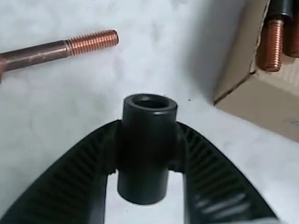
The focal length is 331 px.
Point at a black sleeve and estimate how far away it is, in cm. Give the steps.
Location: (147, 148)
Edge pixels: (148, 204), (152, 95)
Size in pixels = √((152 − 148)² + (204 − 95)²) = 109 px
Physical size ≈ 4.2 cm
Depth = focal length × physical size / size in pixels = 331 × 4.2 / 109 = 12.8 cm
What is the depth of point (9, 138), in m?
0.170
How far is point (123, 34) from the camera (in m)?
0.201
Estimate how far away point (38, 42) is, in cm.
19.2
